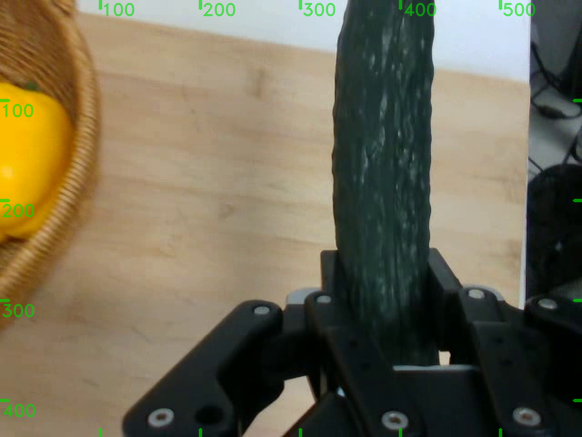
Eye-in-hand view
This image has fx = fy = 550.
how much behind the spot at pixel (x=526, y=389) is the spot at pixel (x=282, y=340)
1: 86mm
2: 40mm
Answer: 2
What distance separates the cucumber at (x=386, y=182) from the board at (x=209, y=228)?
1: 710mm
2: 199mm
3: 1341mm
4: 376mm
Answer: 2
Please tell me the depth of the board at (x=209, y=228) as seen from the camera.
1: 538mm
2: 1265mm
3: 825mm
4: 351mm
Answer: 4
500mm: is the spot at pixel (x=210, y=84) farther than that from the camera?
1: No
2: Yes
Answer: 1
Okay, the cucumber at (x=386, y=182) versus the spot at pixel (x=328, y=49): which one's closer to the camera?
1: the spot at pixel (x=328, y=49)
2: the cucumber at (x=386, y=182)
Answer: 2
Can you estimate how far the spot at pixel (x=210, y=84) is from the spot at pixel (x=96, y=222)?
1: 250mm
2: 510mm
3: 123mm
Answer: 3
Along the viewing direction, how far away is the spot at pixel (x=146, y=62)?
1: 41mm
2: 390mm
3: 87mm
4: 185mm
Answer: 2
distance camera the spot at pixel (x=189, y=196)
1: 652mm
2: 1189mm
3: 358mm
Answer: 3
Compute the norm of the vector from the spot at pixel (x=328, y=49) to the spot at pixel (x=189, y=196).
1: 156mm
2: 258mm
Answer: 1
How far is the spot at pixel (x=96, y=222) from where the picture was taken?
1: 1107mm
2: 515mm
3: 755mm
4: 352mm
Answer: 4
